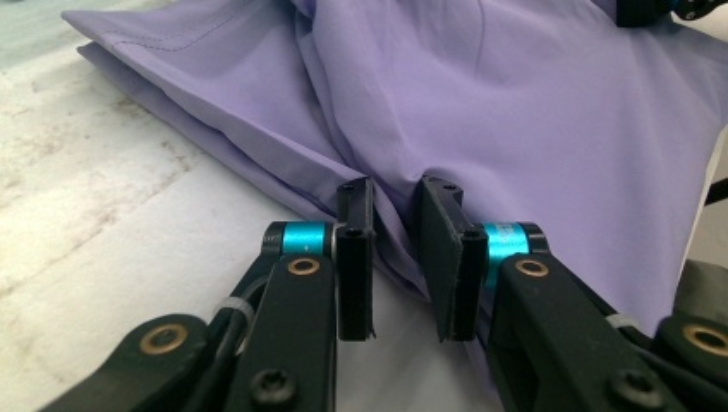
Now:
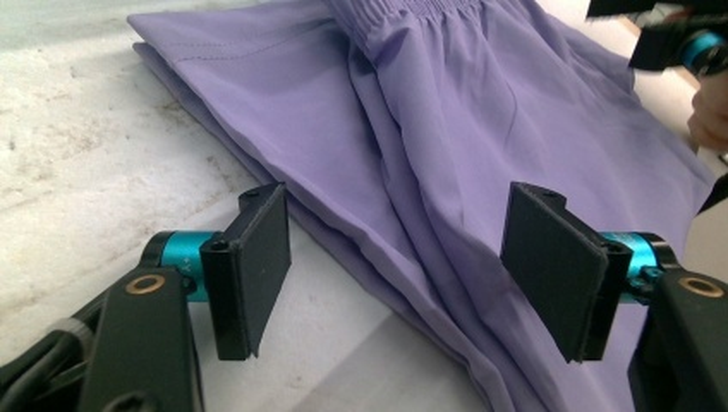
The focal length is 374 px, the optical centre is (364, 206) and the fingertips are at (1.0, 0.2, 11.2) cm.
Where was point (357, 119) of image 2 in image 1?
[303, 78]
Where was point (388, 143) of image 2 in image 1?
[326, 99]
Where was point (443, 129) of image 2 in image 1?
[376, 79]
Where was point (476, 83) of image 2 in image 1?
[436, 15]
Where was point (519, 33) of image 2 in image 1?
out of view
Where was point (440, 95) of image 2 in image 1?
[381, 40]
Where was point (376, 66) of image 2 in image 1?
[311, 22]
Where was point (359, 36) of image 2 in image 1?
out of view
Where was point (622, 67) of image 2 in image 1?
out of view
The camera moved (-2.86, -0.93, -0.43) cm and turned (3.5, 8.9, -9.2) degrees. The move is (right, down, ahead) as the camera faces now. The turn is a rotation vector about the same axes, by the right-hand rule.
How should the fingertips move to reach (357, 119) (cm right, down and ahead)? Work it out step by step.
Same point in image 1: (303, 78)
Lens distortion: small
With the camera's turn undone = (303, 78) rotated by (-3.5, -8.9, 9.2) degrees = (264, 86)
Shift in x = 264 − 357 = -93 px
Pixels from centre = 264 − 364 = -100 px
Depth = (focal length × move right − pixels from centre × move ahead) / shift = (374 × (-2.86) − (-100) × (-0.43)) / (-93) = (-1069.64 − 43) / (-93) = -1112.64 / (-93) = 12.0 cm
Right of the camera = (x − centre x) × depth / focal length = (357 − 364) × 12.0 / 374 = -0.2 cm
Down from the camera = (y − centre y) × depth / focal length = (119 − 206) × 12.0 / 374 = -2.8 cm
From the fingertips = (right, down, depth) − fingertips = (-0.2, -2.8, 12.0) − (1.0, 0.2, 11.2) = (-1.2, -3.0, 0.8) cm
Between the fingers? no
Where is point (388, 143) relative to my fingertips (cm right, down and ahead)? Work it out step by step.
Same point in image 1: (326, 99)
Lens distortion: small
With the camera's turn undone = (326, 99) rotated by (-3.5, -8.9, 9.2) degrees = (283, 112)
Shift in x = 283 − 388 = -105 px
Pixels from centre = 283 − 364 = -81 px
Depth = (focal length × move right − pixels from centre × move ahead) / shift = (374 × (-2.86) − (-81) × (-0.43)) / (-105) = (-1069.64 − 34.83) / (-105) = -1104.47 / (-105) = 10.5 cm
Right of the camera = (x − centre x) × depth / focal length = (388 − 364) × 10.5 / 374 = 0.7 cm
Down from the camera = (y − centre y) × depth / focal length = (143 − 206) × 10.5 / 374 = -1.8 cm
From the fingertips = (right, down, depth) − fingertips = (0.7, -1.8, 10.5) − (1.0, 0.2, 11.2) = (-0.3, -2.0, -0.7) cm
Between the fingers? no
